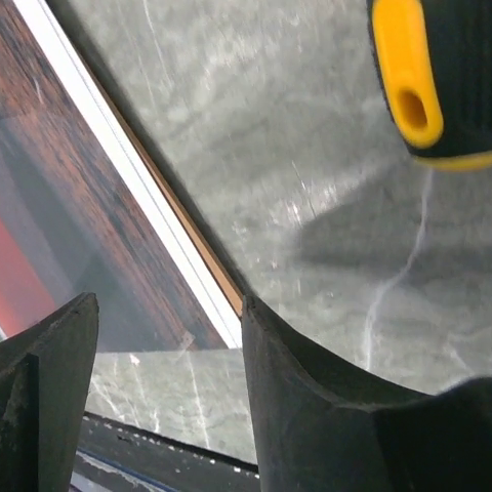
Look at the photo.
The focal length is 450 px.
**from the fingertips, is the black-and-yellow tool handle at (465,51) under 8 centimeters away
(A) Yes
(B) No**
B

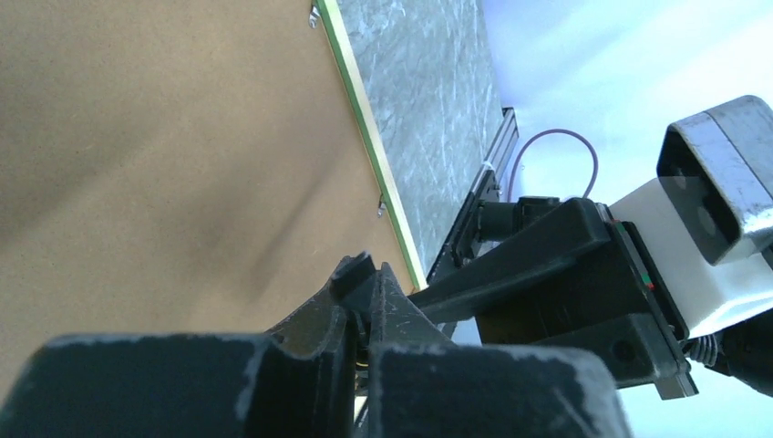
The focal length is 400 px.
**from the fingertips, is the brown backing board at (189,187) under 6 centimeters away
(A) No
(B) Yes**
A

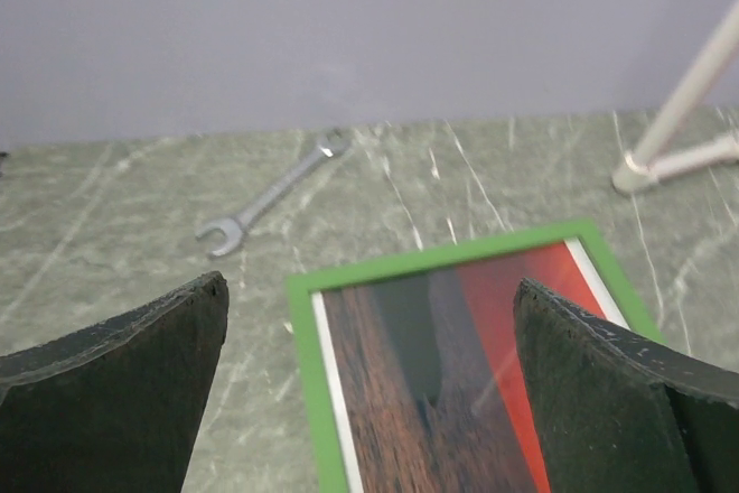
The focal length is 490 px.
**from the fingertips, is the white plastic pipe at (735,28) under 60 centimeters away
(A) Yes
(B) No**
A

